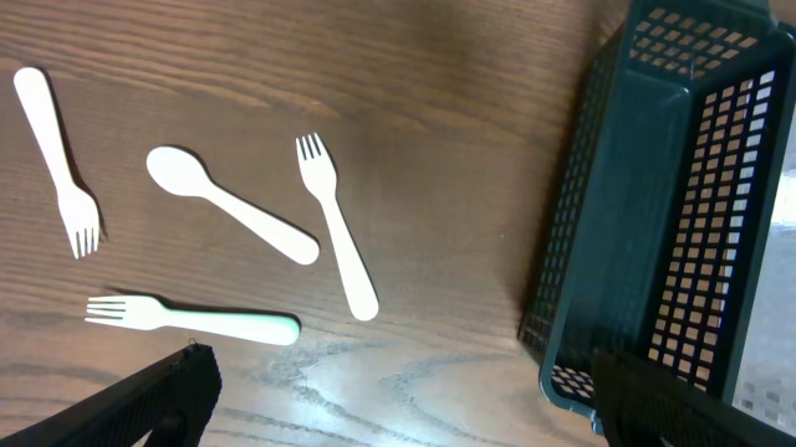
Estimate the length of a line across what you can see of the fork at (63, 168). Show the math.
True size ≈ 15.6 cm
Edge pixels: (28, 67), (92, 251)
Size in pixels = √((92 - 28)² + (251 - 67)²) = 195 px
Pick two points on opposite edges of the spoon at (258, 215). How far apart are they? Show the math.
True size ≈ 15.8 cm
Edge pixels: (148, 155), (318, 248)
Size in pixels = √((318 - 148)² + (248 - 155)²) = 194 px
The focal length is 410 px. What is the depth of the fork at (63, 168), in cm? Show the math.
Depth = focal length × true size / size in pixels = 410 × 15.6 / 195 = 32.8 cm
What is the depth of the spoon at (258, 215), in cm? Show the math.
Depth = focal length × true size / size in pixels = 410 × 15.8 / 194 = 33.4 cm
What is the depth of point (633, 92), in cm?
35.6
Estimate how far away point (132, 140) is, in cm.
32.7
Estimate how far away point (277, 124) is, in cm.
33.6
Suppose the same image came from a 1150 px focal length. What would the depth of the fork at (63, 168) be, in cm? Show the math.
Depth = focal length × true size / size in pixels = 1150 × 15.6 / 195 = 92.0 cm
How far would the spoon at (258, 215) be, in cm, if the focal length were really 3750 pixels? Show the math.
Depth = focal length × true size / size in pixels = 3750 × 15.8 / 194 = 305.4 cm
